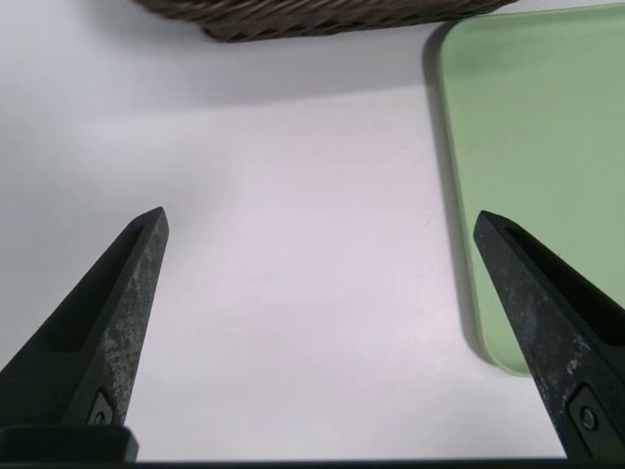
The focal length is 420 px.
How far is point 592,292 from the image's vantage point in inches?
3.57

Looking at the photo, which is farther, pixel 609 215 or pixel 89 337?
pixel 609 215

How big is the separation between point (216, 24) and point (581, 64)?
284 millimetres

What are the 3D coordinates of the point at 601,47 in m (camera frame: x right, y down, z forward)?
(0.229, -0.148, 0.346)

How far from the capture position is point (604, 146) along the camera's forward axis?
338 millimetres

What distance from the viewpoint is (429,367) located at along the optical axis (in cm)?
30.8

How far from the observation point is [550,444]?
31.2cm

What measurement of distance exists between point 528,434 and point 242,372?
213 mm

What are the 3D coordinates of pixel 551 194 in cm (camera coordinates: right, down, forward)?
(18.2, -3.1, 32.9)

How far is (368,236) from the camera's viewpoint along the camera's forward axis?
312 mm

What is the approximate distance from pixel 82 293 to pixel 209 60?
0.270 m

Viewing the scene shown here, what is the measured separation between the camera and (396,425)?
11.86 inches

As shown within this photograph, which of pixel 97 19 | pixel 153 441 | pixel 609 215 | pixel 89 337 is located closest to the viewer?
pixel 89 337

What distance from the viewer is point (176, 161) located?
30.1 centimetres

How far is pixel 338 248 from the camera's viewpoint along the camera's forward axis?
309mm

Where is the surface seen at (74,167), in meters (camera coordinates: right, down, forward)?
(-0.172, -0.049, 0.292)

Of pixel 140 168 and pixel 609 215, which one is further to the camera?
pixel 609 215

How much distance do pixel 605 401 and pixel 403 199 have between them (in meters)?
0.249

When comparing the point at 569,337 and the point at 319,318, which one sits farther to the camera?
the point at 319,318

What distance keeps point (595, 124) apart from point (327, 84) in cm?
21.2

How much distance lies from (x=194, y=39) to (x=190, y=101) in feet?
0.161

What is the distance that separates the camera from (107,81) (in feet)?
0.986

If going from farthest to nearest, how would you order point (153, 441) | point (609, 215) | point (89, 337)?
point (609, 215) → point (153, 441) → point (89, 337)
